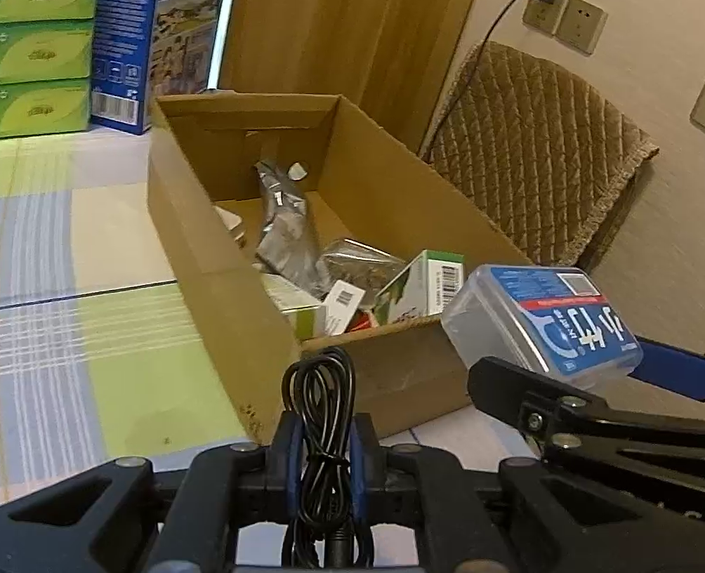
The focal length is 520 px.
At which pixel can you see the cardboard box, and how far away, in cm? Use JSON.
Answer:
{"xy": [227, 272], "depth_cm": 32.3}

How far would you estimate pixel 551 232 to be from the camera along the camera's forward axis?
0.814 metres

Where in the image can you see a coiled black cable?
(320,406)

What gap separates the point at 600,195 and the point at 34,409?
0.769 meters

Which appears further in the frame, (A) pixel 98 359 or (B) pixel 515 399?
(A) pixel 98 359

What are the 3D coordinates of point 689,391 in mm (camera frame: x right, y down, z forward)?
(144, 43, 187)

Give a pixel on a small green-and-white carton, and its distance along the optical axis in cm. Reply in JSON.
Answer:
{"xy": [424, 283], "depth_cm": 36.1}

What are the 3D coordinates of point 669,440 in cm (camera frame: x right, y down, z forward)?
(8.0, 3.8, 11.1)

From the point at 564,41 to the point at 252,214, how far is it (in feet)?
2.127

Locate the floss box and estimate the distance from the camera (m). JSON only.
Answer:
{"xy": [543, 321], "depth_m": 0.173}

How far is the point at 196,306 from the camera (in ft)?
1.326

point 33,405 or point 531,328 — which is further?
point 33,405

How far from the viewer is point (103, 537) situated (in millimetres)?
64

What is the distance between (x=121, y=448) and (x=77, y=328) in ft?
0.396

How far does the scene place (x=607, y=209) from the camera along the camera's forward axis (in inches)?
28.57

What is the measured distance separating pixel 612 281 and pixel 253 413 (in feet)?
2.335

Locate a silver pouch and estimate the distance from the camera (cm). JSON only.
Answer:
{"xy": [280, 223], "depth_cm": 45.5}

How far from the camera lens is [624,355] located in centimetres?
18.9

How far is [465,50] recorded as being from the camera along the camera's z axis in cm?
99.7

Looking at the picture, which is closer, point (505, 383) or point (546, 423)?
point (546, 423)

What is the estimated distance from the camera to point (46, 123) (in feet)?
1.890

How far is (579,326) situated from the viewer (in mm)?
183
